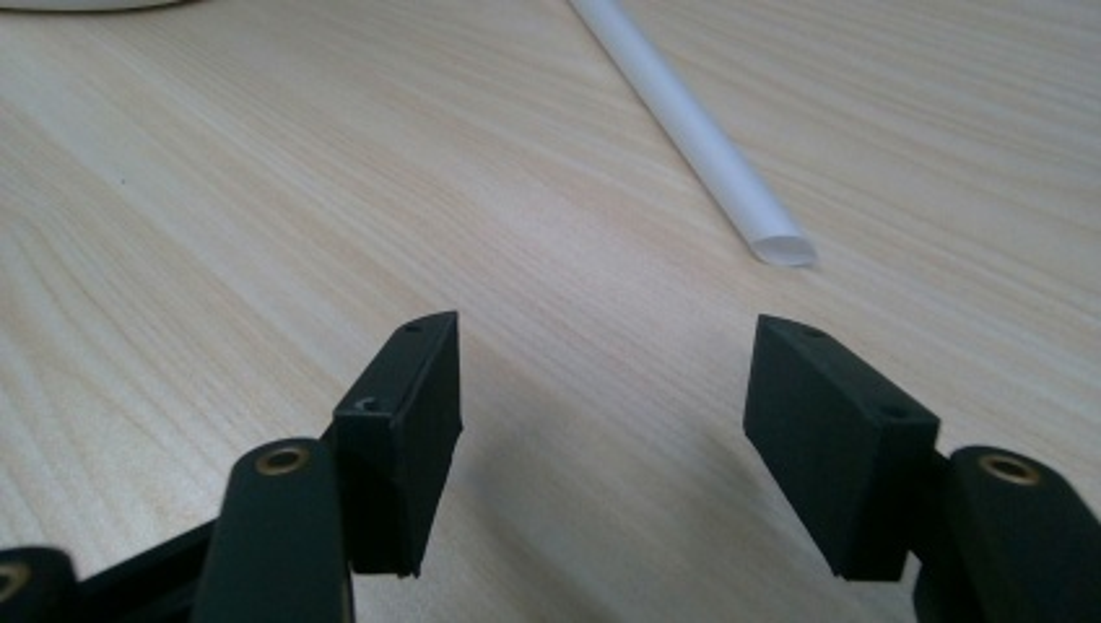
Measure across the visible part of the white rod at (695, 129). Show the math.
True span ≈ 1.1 cm
Opposite edges: (676, 144), (709, 119)
Apparent span = sqrt((709 - 676)^2 + (144 - 119)^2) = 41 px
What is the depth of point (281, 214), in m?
0.152
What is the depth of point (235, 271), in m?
0.142
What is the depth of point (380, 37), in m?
0.194
